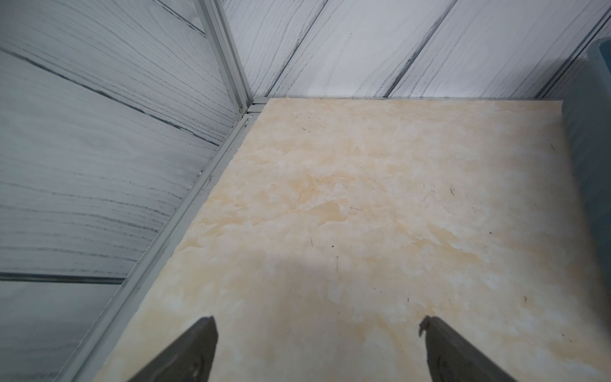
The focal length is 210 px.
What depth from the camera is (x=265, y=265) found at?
19.9cm

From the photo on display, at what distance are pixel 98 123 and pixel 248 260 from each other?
0.21 meters

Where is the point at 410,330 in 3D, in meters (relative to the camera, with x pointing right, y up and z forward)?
(0.072, -0.088, 0.158)

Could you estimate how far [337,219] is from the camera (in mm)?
220

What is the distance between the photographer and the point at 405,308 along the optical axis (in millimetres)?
167

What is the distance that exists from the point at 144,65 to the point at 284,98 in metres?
0.20

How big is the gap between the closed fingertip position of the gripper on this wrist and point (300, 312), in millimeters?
85

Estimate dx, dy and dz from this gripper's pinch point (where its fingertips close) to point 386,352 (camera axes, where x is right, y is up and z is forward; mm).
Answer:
(52, -49, 57)

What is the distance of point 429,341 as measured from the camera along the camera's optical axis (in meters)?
0.09

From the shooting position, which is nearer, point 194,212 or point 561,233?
point 561,233

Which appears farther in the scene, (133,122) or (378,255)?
(133,122)

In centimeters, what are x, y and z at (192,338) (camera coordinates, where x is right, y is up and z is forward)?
(-4.4, -4.6, 7.8)

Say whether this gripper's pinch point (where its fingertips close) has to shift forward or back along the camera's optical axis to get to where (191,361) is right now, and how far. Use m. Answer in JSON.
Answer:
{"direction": "back", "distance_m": 0.019}

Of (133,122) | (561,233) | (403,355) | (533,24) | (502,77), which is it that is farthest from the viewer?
(502,77)

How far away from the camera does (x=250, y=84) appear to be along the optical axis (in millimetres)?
411

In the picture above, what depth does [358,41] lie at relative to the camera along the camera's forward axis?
0.33m

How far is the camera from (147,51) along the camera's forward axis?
0.27m

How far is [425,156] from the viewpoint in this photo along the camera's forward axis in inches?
10.21

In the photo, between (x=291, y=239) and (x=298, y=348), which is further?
(x=291, y=239)

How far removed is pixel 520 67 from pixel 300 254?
1.316 feet

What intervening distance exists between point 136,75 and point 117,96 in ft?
0.12

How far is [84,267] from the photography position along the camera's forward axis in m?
0.22

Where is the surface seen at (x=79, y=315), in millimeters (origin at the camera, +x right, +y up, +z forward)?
(-233, -105, 213)

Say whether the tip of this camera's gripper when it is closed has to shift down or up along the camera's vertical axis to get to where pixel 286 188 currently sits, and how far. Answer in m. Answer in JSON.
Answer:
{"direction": "up", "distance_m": 0.066}

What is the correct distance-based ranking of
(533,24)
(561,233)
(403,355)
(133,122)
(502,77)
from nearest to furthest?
(403,355)
(561,233)
(133,122)
(533,24)
(502,77)

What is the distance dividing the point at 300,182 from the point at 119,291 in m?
0.22

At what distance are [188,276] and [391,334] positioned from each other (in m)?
0.18
